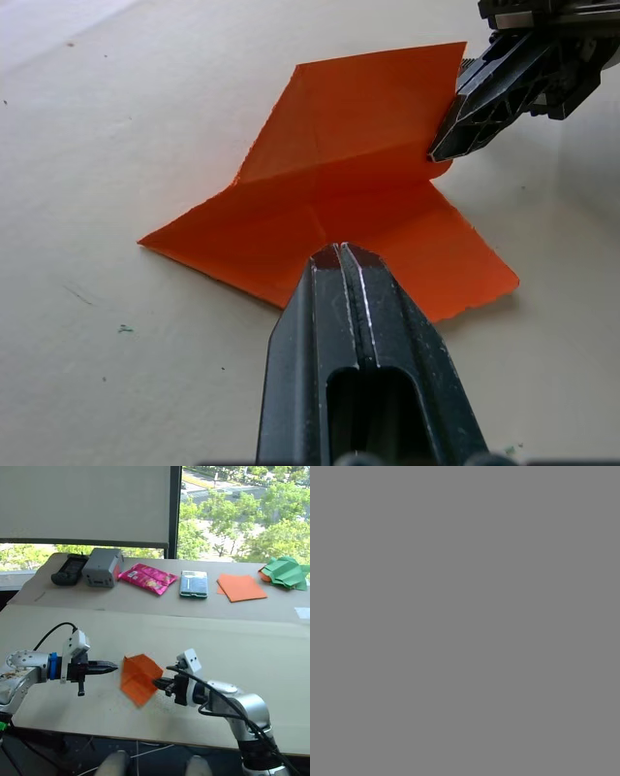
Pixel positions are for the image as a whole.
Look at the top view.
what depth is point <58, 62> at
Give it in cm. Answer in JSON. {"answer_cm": 20.2}
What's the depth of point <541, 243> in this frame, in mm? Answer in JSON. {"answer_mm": 193}
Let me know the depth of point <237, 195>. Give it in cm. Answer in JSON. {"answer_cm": 13.9}
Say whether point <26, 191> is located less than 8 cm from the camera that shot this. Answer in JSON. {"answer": false}
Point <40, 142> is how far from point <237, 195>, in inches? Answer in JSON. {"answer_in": 4.1}
